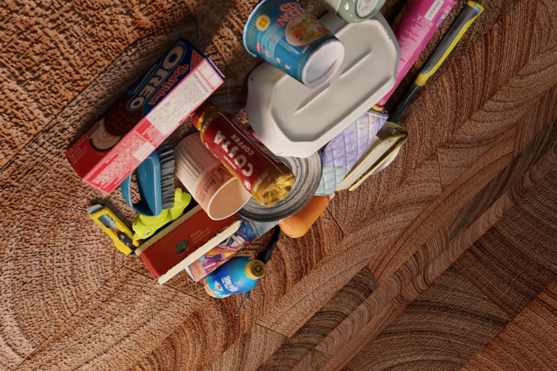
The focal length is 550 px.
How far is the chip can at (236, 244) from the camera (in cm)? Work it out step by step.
Opposite edges: (194, 282), (280, 220)
True size across the view ≈ 18.9 cm
Size in the image = √((280 - 194)² + (282 - 220)²) = 106 px
Distance from the camera = focal length · true size / size in the image = 550 · 18.9 / 106 = 98.1 cm
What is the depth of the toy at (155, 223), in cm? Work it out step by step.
Opposite edges: (133, 235), (190, 196)
True size across the view ≈ 10.6 cm
Size in the image = √((190 - 133)² + (235 - 196)²) = 69 px
Distance from the camera = focal length · true size / size in the image = 550 · 10.6 / 69 = 84.5 cm
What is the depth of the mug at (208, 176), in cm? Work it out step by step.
Opposite edges: (179, 142), (236, 212)
True size across the view ≈ 13.0 cm
Size in the image = √((236 - 179)² + (212 - 142)²) = 90 px
Distance from the camera = focal length · true size / size in the image = 550 · 13.0 / 90 = 79.4 cm
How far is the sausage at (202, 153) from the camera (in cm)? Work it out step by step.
Opposite edges: (190, 134), (249, 190)
True size across the view ≈ 12.8 cm
Size in the image = √((249 - 190)² + (190 - 134)²) = 81 px
Distance from the camera = focal length · true size / size in the image = 550 · 12.8 / 81 = 86.9 cm
